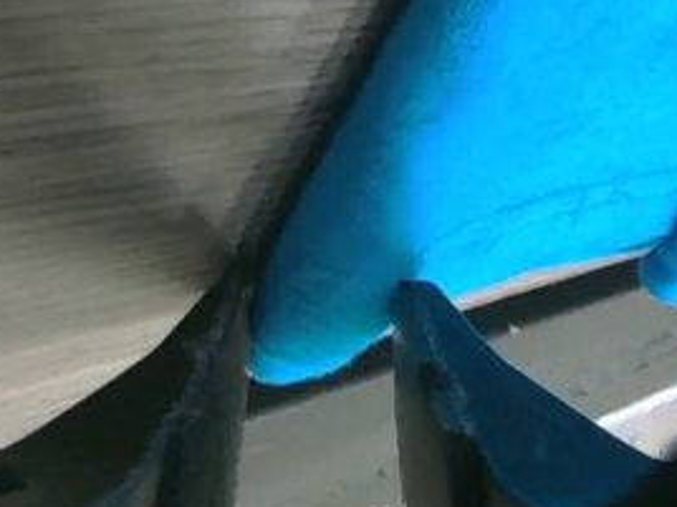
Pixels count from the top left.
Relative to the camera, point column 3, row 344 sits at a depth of 134 millimetres.
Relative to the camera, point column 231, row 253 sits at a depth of 144 millimetres.
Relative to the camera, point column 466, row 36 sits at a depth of 109 millimetres.
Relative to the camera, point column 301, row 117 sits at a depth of 123 millimetres.
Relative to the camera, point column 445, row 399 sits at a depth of 95 millimetres.
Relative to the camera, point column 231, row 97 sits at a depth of 112 millimetres.
